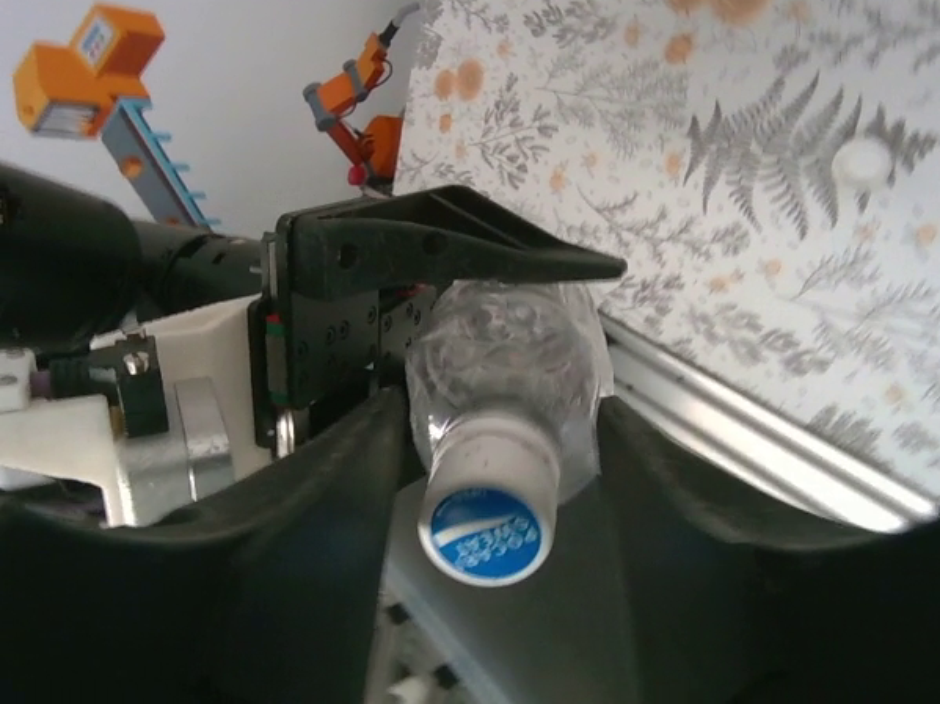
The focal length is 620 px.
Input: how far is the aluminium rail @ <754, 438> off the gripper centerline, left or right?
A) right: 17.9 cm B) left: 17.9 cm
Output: A
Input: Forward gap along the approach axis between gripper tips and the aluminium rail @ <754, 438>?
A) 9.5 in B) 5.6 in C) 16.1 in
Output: B
